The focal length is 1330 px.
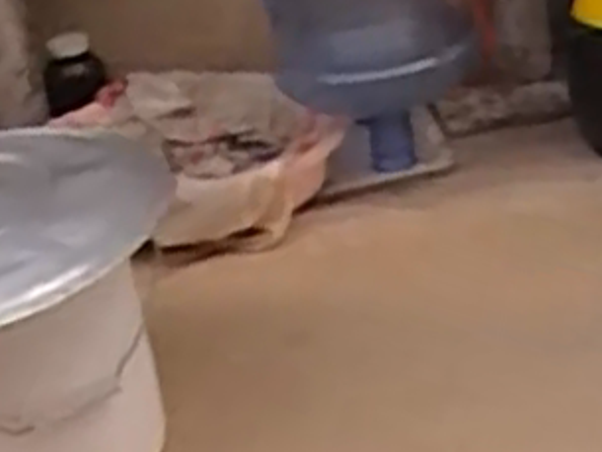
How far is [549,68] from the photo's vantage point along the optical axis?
189.7 cm

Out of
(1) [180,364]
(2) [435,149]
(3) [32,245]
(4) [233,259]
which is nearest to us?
(3) [32,245]

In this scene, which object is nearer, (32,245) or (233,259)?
(32,245)

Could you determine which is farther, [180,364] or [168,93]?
[168,93]

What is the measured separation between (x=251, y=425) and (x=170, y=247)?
15.48 inches

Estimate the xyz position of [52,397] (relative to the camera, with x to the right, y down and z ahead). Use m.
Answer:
(-0.207, 0.143, 1.132)

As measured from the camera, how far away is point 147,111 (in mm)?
1781

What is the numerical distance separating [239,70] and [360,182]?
0.261 metres

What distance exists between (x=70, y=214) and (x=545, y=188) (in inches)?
26.69

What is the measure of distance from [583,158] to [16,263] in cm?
82.7

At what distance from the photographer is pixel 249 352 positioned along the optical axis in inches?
52.24

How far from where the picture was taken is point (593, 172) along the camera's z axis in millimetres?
1610

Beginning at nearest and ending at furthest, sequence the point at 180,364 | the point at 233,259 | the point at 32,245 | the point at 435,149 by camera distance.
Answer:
the point at 32,245 → the point at 180,364 → the point at 233,259 → the point at 435,149

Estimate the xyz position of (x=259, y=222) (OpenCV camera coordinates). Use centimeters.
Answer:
(-4.8, -0.5, 155.6)

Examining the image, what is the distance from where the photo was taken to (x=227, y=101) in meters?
1.778

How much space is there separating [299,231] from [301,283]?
0.218 metres

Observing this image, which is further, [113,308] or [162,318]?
[162,318]

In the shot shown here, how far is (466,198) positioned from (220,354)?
43.2 cm

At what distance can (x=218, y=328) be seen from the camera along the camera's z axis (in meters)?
1.391

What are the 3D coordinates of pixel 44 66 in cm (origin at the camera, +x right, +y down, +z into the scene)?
(-35.8, -22.4, 186.9)

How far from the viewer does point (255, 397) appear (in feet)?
4.155

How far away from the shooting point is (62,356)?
115.0 centimetres

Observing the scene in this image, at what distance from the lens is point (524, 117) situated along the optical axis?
1779mm
